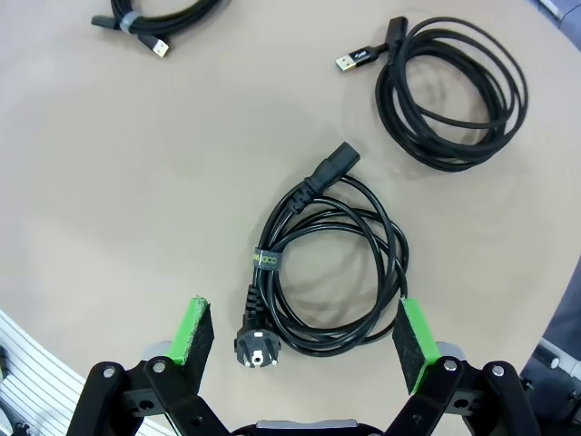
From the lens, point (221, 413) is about 10.9 in away.
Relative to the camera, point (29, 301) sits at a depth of 10.5 in.
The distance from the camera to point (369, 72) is 9.9 in.
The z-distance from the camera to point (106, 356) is 10.6 in.
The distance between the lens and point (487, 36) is 8.0 in.
